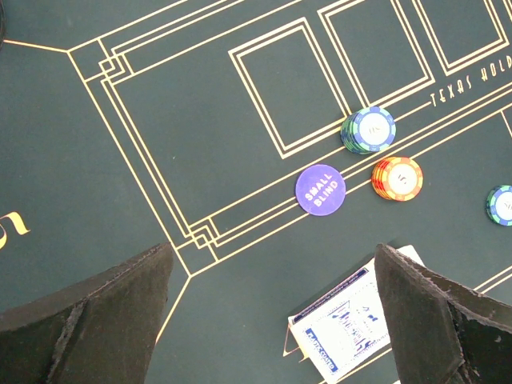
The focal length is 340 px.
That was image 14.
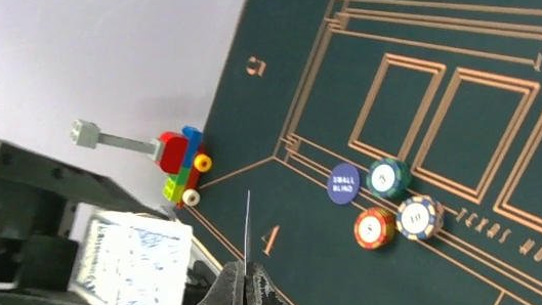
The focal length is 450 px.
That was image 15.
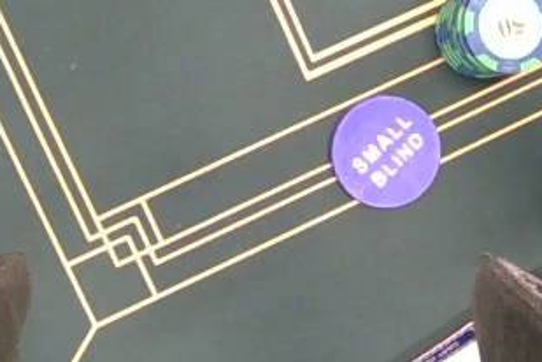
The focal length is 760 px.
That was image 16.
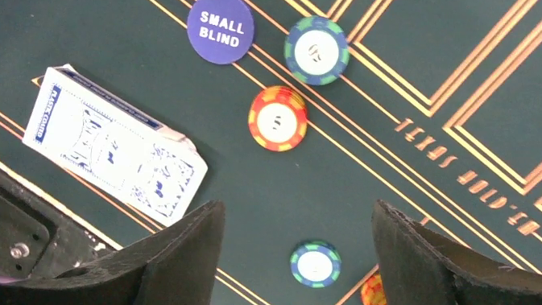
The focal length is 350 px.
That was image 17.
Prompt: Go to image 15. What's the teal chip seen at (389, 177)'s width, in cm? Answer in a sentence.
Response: The teal chip seen at (389, 177) has a width of 4.0 cm.

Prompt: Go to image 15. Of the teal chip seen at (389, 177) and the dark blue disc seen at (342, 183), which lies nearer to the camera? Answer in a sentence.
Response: Looking at the teal chip seen at (389, 177) and the dark blue disc seen at (342, 183), what sits nearer the lens is the teal chip.

